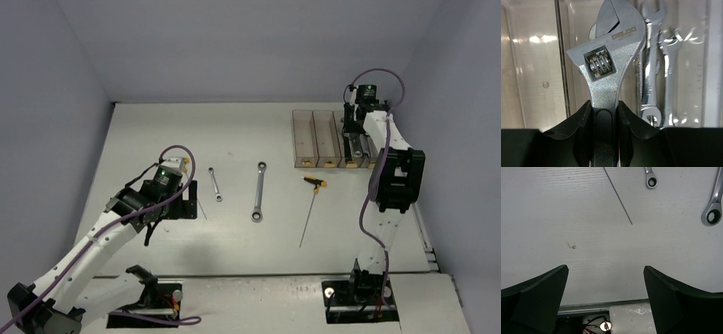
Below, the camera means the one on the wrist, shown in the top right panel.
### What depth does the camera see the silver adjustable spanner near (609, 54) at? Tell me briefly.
Close to 118 mm.

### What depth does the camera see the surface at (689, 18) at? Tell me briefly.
Close to 218 mm.

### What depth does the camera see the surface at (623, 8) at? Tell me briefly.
Close to 126 mm.

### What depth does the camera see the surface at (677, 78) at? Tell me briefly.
Close to 233 mm.

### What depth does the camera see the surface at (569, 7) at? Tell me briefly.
Close to 201 mm.

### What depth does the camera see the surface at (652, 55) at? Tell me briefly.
Close to 218 mm.

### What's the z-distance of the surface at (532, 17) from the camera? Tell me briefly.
198 mm from the camera.

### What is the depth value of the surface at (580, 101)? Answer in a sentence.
The camera is 228 mm from the surface at (580, 101).

